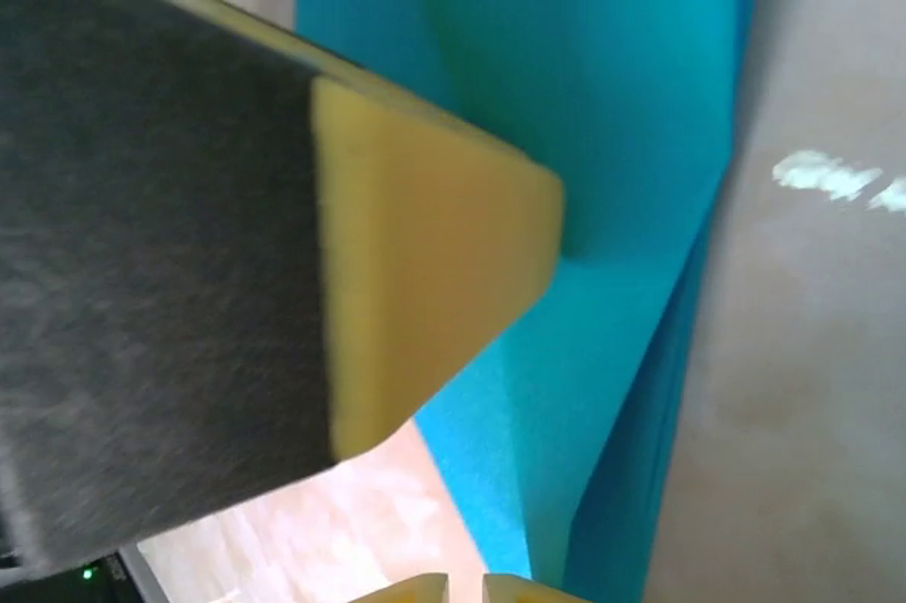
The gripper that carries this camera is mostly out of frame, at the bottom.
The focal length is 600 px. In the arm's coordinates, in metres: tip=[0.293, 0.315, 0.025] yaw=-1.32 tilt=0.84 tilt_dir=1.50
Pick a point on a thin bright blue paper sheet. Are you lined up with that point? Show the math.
Thin bright blue paper sheet: at (611, 91)
Where the gripper would land, going straight down: (537, 562)
Offset right in the image: about 0.013 m
Offset up in the image: about 0.073 m
Image right, in the arm's axes = (cos(yaw), sin(yaw)) = (cos(-1.32), sin(-1.32)) = (0.248, -0.969)
Image up, in the arm's axes = (-sin(yaw), cos(yaw)) = (0.969, 0.248)
Move = offset right * image right + offset up * image up = 0.013 * (0.248, -0.969) + 0.073 * (0.969, 0.248) = (0.074, 0.006) m
New position = tip + move = (0.293, 0.315) + (0.074, 0.006) = (0.367, 0.321) m
Length of the move = sqrt(0.074^2 + 0.006^2) = 0.074 m
Lined up (within 0.02 m)? 0.074 >= 0.02, so no
